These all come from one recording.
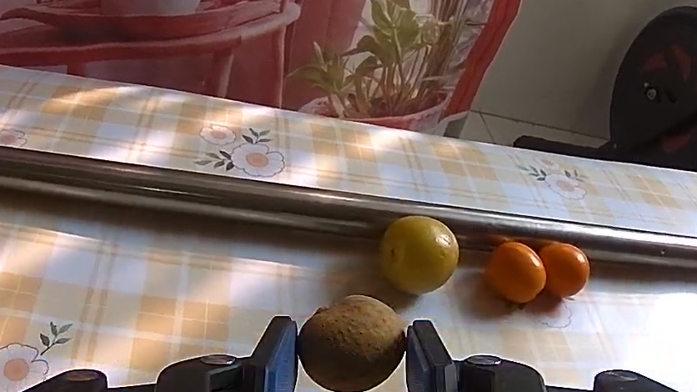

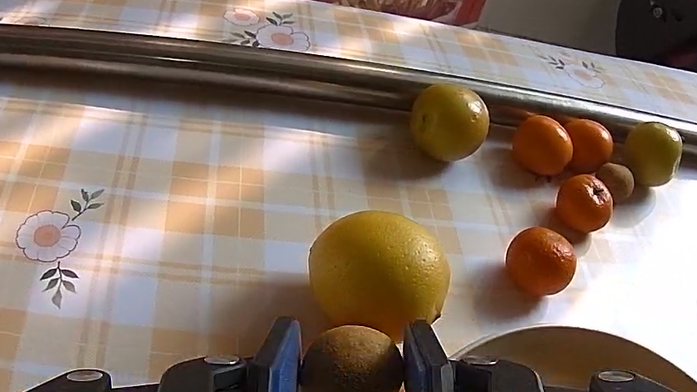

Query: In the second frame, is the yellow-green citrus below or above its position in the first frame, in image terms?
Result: above
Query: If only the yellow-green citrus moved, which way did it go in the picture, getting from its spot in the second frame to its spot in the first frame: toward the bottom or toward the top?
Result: toward the bottom
